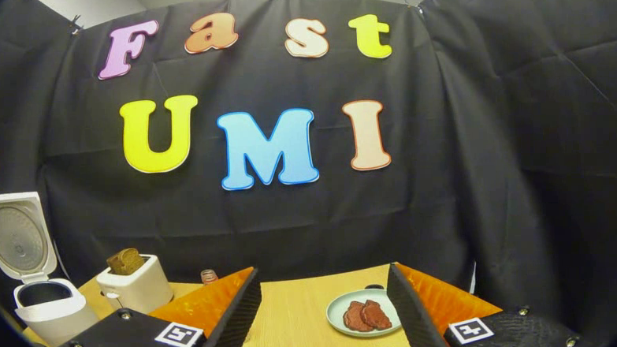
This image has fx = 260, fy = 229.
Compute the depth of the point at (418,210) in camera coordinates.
34.8 inches
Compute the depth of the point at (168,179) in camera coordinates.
31.8 inches
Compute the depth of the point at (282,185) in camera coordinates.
33.8 inches
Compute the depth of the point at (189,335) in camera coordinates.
2.6 inches
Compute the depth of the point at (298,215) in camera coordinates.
33.8 inches
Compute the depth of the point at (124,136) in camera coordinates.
30.5 inches
